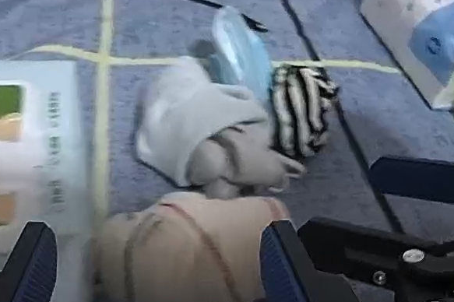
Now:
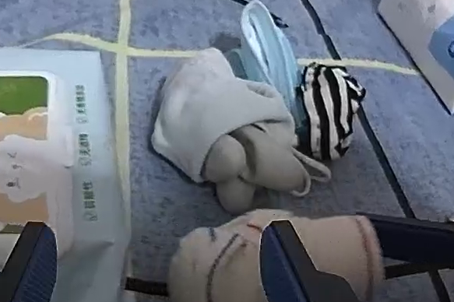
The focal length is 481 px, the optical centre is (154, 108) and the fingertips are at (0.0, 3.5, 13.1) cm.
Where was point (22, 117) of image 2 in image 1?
out of view
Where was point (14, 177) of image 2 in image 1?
out of view
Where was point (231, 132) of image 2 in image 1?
[212, 136]
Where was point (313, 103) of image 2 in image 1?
[283, 102]
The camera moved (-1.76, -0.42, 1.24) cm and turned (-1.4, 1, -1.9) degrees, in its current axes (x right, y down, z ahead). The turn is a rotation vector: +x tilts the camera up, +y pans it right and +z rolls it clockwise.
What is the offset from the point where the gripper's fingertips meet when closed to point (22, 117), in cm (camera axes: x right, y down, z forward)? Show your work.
Same point in image 1: out of view, so can't triangulate
Estimated depth ≈ 17.8 cm
Right of the camera = (x - centre x) * depth / focal length = (22 - 154) * 17.8 / 481 = -4.9 cm
Down from the camera = (y - centre y) * depth / focal length = (117 - 108) * 17.8 / 481 = 0.3 cm
Offset = (right, down, depth) - fingertips = (-4.9, 0.3, 17.8) - (0.0, 3.5, 13.1) = (-4.9, -3.2, 4.7) cm
If I closed now, would that point be between the fingertips? no
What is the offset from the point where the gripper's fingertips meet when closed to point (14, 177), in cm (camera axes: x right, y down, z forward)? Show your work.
Same point in image 1: out of view, so can't triangulate
Estimated depth ≈ 15.6 cm
Right of the camera ≈ -4.7 cm
Down from the camera ≈ 2.3 cm
Offset = (right, down, depth) - fingertips = (-4.7, 2.3, 15.6) - (0.0, 3.5, 13.1) = (-4.7, -1.2, 2.5) cm
If I closed now, would that point be between the fingertips? no
